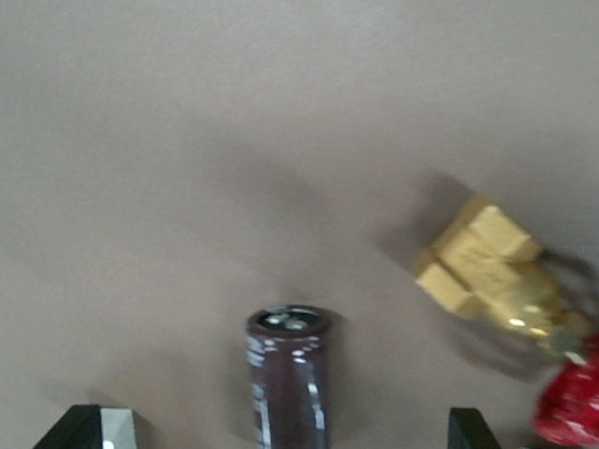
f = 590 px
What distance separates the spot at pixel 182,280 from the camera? I'd estimate 223 mm.
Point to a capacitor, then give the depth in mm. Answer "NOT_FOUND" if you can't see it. 291,402, 197 mm
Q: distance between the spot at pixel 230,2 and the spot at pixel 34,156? That's roughly 94 mm.
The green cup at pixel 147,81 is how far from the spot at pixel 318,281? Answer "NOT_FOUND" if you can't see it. NOT_FOUND
